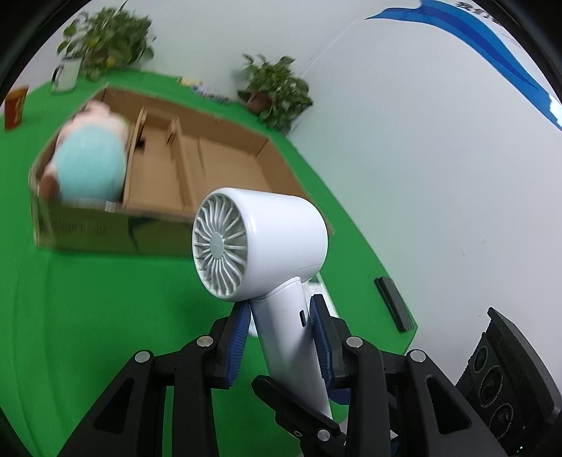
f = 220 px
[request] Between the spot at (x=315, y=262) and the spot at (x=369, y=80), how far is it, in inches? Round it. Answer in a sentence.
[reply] The distance of the spot at (x=369, y=80) from the spot at (x=315, y=262) is about 40 in.
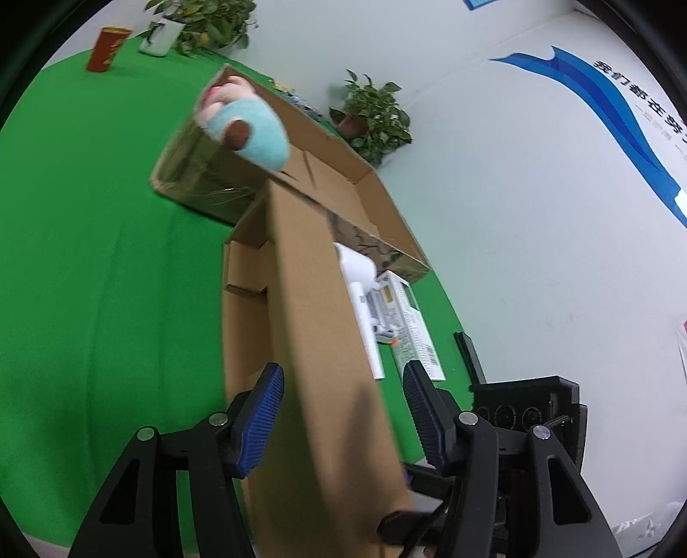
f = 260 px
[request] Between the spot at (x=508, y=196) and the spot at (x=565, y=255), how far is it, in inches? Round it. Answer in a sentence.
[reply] The distance of the spot at (x=565, y=255) from the spot at (x=508, y=196) is about 11 in.
